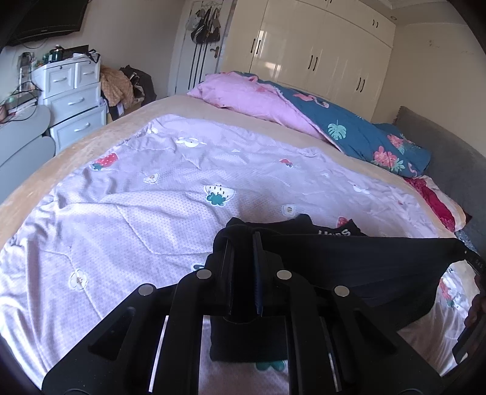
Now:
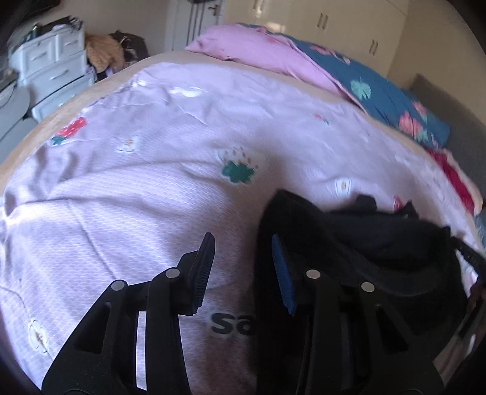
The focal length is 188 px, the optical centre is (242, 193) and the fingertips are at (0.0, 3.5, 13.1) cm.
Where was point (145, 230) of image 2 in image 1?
[163, 223]
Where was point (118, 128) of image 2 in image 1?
[143, 166]
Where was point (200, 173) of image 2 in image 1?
[194, 197]
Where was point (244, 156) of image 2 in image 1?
[220, 190]
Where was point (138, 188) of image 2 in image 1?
[160, 203]
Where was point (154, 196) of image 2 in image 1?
[168, 208]
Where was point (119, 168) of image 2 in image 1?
[147, 191]
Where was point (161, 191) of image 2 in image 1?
[173, 205]
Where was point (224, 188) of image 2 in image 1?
[207, 207]
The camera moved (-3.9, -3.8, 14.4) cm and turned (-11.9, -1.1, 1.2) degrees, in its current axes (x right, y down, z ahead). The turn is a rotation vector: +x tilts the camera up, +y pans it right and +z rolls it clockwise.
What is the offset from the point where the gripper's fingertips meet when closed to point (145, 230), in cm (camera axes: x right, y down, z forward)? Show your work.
Same point in image 1: (163, 223)
Lens distortion: noticeable, but triangulation still works here
Corrected for the turn = (163, 223) rotated by (11.9, 1.1, -1.2) degrees = (168, 185)
Disparity in y = 185 − 230 = -45 px
Pixels from centre = 185 − 193 = -8 px
Depth = (focal length × move down − pixels from centre × move ahead) ÷ disparity = (188 × (-3.8) − (-8) × 14.4) ÷ (-45) = (-714.4 − (-115.2)) ÷ (-45) = -599.2 ÷ (-45) = 13.3 cm
Right of the camera ≈ -7.8 cm
Down from the camera ≈ 3.0 cm
Offset = (right, down, depth) − fingertips = (-7.8, 3.0, 13.3) − (0.0, 3.5, 13.1) = (-7.8, -0.5, 0.2) cm
Is that point where the fingertips would close? no
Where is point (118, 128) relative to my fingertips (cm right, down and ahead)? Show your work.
Same point in image 1: (143, 166)
Lens distortion: too large to triangulate
Depth by eye ≈ 21.8 cm
Right of the camera ≈ -18.2 cm
Down from the camera ≈ -9.5 cm
Offset = (right, down, depth) − fingertips = (-18.2, -9.5, 21.8) − (0.0, 3.5, 13.1) = (-18.2, -13.0, 8.7) cm
Is that point where the fingertips would close? no
